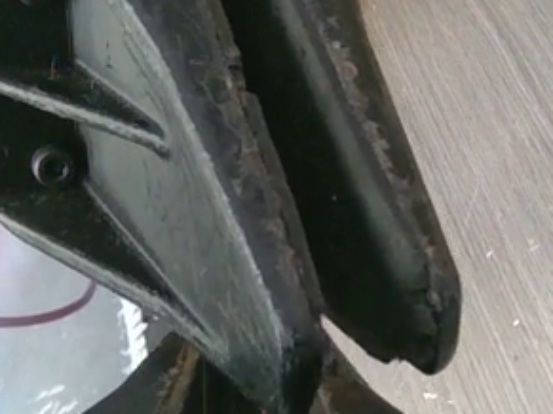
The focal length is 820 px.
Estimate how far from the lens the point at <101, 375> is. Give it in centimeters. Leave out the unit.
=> 64.7
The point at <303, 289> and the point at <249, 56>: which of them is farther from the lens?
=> point at <249, 56>
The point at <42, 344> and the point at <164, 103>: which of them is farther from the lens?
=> point at <42, 344>
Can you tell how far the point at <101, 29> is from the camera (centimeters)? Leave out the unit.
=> 12.0
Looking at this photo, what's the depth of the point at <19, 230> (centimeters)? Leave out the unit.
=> 13.2
